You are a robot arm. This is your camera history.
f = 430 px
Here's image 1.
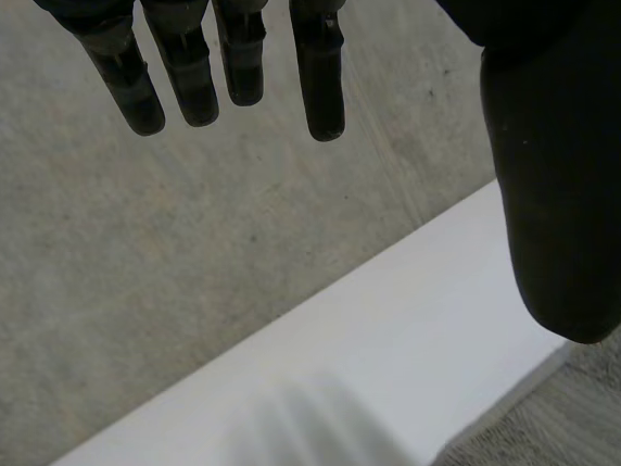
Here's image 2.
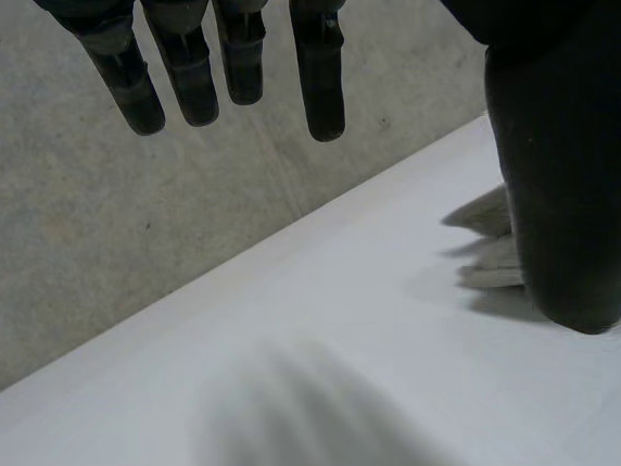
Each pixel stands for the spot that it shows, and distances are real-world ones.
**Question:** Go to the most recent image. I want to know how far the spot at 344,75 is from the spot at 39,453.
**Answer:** 62.9 centimetres

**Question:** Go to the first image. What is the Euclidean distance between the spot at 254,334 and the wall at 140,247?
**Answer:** 16.6 centimetres

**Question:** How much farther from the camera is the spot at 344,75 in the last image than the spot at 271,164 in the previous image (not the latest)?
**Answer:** 18.2 centimetres

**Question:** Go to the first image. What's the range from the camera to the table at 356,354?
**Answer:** 37.1 centimetres

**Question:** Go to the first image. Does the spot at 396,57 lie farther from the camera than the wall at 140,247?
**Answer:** yes

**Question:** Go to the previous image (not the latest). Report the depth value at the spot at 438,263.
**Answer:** 45.1 centimetres

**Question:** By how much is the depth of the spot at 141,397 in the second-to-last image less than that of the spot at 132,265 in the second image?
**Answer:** 11.4 centimetres

